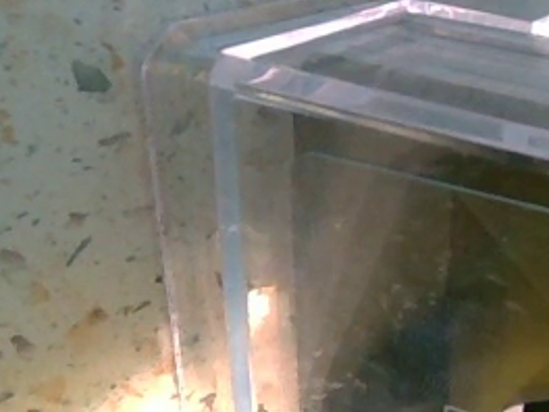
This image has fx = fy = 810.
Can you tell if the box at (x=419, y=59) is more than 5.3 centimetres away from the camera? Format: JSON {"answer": true}
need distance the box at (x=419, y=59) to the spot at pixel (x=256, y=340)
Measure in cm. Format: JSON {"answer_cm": 4.2}
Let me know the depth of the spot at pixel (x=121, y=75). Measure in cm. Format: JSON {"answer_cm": 8.5}
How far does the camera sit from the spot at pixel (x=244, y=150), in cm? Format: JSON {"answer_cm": 9.3}
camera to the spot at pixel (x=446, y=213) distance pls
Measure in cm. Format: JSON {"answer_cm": 8.3}
